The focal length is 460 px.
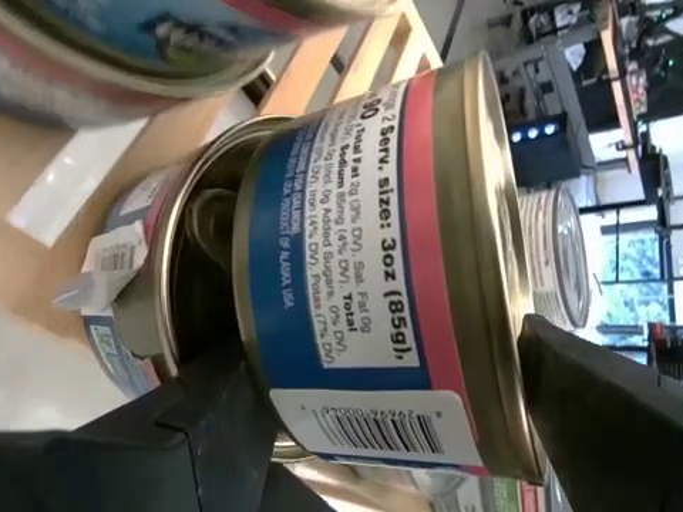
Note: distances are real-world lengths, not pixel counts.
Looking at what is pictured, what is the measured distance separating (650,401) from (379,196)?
5.0cm

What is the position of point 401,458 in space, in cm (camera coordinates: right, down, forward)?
(1.1, 3.8, 8.5)

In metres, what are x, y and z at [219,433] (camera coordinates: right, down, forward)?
(-0.018, 0.026, 0.068)

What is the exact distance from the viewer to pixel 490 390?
2.82 inches

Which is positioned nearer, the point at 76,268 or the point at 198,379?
the point at 198,379

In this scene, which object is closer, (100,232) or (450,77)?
(450,77)

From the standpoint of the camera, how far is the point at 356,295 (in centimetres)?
7.5

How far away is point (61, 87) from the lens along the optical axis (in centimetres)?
8.8

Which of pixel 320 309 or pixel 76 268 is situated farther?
pixel 76 268

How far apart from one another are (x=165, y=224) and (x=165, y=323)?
0.068 ft

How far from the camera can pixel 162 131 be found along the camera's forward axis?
5.30 inches

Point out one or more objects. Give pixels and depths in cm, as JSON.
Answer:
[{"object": "blue-and-pink seafood can", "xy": [386, 270], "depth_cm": 7.3}]

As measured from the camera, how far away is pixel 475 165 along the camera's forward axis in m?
0.070

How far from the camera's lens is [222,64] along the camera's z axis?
0.287 feet

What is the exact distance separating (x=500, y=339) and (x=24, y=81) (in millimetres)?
97

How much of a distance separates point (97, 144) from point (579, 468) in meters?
0.131

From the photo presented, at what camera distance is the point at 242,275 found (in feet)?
0.277

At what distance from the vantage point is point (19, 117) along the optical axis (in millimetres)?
105
